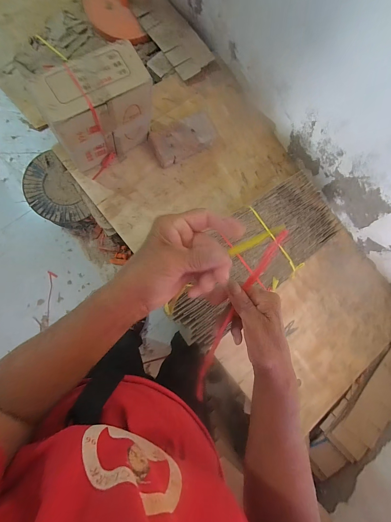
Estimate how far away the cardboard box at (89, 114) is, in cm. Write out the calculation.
Opposite edges: (47, 125), (150, 76)
Physical size ≈ 33.5 cm
Size in the image = √((150 − 47)² + (125 − 76)²) = 114 px
Focal length ≈ 240 px
Depth = focal length × physical size ÷ size in the image = 240 × 33.5 ÷ 114 = 70.5 cm
